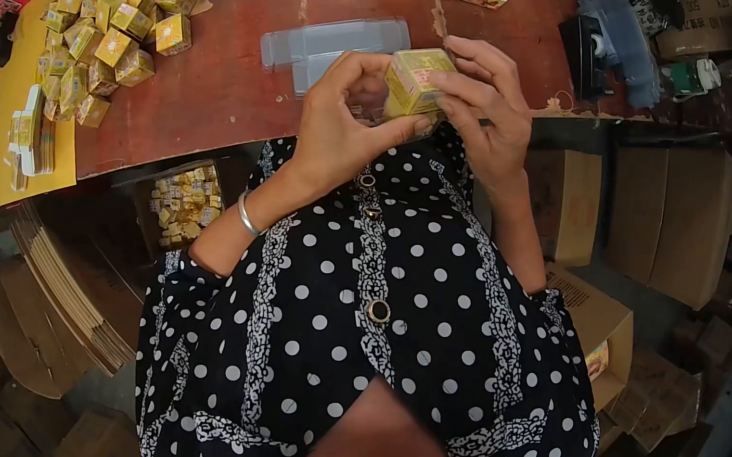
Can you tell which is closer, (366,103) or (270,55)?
(366,103)

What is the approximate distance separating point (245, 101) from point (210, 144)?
7.7 cm

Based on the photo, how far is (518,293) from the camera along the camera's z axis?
0.770 feet

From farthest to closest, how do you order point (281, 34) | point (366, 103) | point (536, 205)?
1. point (536, 205)
2. point (281, 34)
3. point (366, 103)

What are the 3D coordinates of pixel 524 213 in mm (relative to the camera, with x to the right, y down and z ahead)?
(174, -12, 294)

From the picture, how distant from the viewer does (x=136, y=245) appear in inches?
27.89

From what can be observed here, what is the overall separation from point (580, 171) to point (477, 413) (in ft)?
3.270

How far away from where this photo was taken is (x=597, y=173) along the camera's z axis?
83.2cm

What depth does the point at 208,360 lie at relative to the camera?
18.3cm

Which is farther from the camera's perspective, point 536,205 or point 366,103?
point 536,205

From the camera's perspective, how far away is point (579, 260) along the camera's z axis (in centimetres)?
91.5

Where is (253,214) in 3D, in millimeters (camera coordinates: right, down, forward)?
(-111, -13, 281)

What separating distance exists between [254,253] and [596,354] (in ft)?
3.312

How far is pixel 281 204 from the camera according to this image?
27.0 centimetres

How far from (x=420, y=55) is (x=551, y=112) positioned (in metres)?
0.330

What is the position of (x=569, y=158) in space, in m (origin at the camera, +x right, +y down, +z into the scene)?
(0.690, -0.212, 0.814)

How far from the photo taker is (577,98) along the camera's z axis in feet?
1.286

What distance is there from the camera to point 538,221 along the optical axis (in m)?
0.935

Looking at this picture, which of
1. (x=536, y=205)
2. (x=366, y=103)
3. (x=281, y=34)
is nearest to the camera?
(x=366, y=103)

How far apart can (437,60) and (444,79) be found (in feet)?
0.108

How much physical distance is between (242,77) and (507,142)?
0.337 m

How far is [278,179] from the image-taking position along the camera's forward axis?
0.880 ft
